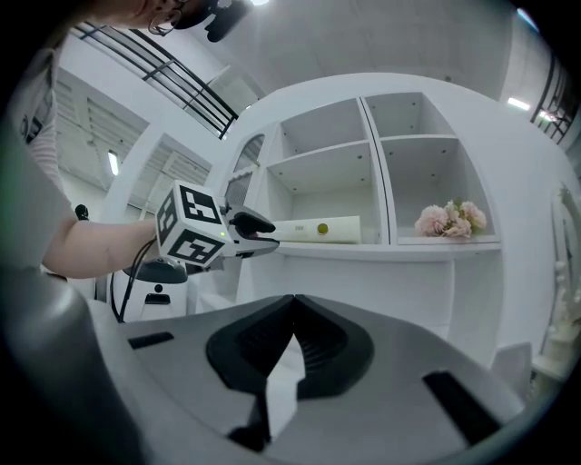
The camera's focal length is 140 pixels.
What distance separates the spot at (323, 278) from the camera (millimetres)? Maybe 518 millimeters.
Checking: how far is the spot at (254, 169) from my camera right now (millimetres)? Roughly 533 millimeters from the viewpoint.
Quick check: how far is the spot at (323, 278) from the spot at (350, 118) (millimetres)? They're about 729 millimeters apart.
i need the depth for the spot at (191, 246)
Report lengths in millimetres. The camera is 130 millimeters from the spot at (191, 246).
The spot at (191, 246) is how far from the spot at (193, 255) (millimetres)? Just about 17 millimeters.
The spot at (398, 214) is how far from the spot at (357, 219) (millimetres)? The distance is about 297 millimeters.
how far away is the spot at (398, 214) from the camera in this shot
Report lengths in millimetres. Roughly 440 millimeters.
